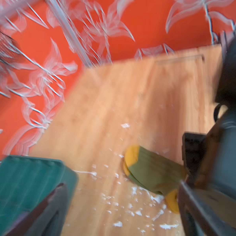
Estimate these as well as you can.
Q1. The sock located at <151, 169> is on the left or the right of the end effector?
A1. right

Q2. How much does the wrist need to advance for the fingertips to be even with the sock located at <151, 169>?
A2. 18.2 cm

